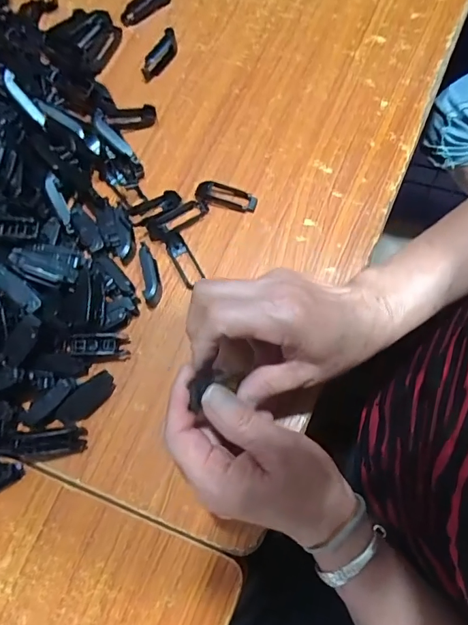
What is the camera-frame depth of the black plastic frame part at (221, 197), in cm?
37.9
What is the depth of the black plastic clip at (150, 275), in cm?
35.8
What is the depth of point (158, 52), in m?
0.406
